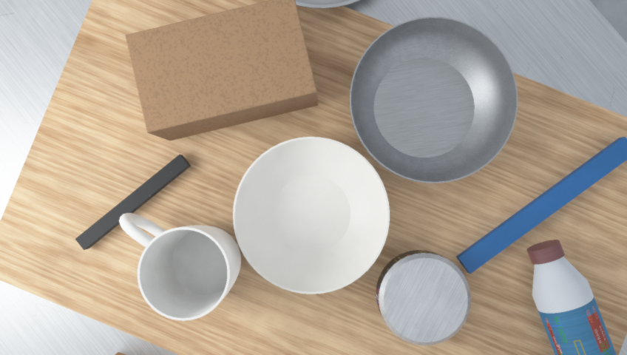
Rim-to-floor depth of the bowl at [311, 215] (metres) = 0.036
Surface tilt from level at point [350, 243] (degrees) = 34
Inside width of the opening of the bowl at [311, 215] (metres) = 0.140
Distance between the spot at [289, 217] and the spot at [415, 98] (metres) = 0.170
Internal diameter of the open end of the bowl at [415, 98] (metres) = 0.148
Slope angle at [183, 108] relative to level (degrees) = 0
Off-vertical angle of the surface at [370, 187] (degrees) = 42
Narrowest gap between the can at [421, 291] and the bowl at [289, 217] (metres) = 0.018
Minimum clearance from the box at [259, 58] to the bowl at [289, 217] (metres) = 0.032
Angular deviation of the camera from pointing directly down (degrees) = 2
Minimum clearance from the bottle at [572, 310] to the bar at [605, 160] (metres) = 0.012
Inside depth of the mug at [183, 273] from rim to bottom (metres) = 0.083
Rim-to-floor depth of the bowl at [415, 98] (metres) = 0.043
